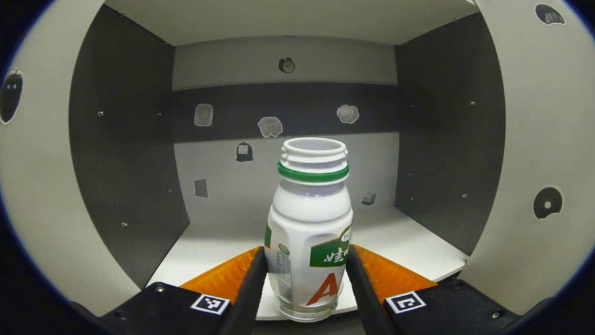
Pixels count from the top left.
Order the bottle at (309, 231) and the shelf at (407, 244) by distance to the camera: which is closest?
The bottle.
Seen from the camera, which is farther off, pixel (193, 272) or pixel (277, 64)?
Pixel (277, 64).
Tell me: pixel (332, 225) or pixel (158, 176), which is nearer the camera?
Pixel (332, 225).
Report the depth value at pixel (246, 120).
39.4 centimeters.
